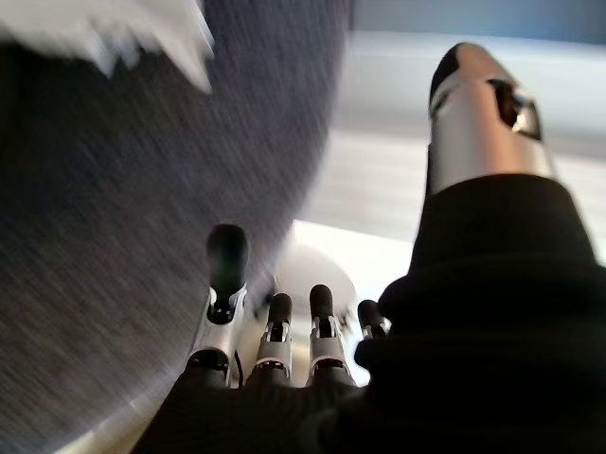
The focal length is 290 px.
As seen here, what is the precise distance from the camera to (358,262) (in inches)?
47.67

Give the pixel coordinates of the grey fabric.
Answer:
(114, 218)
